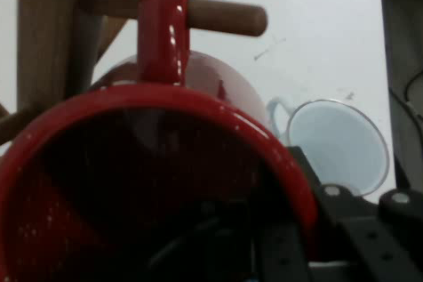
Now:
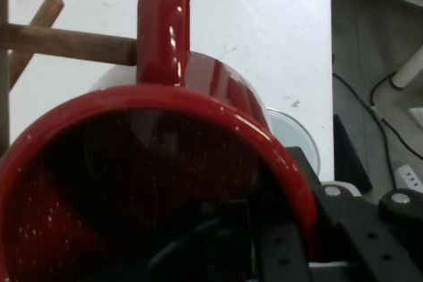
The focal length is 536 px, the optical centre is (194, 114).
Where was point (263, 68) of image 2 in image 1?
[315, 60]
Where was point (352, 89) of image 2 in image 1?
hidden
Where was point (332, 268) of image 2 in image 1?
on the gripper
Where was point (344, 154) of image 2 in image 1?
hidden
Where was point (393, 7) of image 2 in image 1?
out of view
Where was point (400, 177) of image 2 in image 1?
out of view
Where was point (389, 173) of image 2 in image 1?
out of view
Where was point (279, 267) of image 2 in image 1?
on the gripper
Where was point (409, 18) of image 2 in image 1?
out of view
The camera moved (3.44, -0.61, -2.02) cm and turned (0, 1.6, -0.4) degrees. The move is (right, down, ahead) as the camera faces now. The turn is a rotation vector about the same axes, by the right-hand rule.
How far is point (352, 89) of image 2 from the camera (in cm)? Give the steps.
Match in image 1: hidden, so can't triangulate
Depth by eye: about 134.5 cm
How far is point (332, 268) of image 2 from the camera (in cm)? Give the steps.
Match in image 1: it moves with the camera, so can't triangulate
Depth by eye: about 11.7 cm
